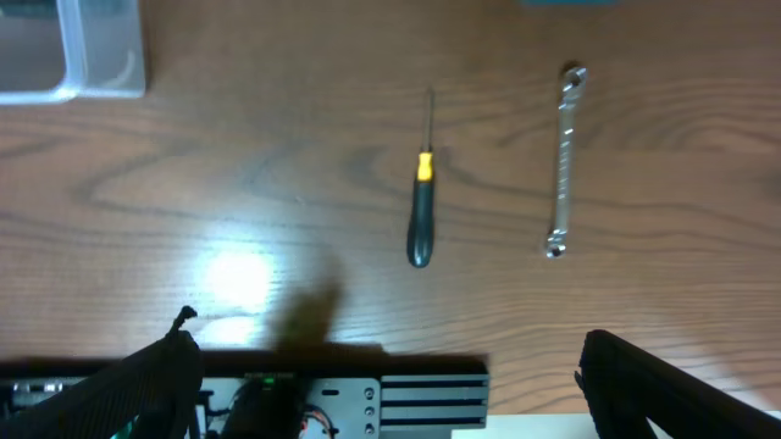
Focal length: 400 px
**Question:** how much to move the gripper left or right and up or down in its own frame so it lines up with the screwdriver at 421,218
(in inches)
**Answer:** right by 1, down by 3

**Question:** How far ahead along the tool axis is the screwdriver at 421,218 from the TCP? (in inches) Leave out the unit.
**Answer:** 9

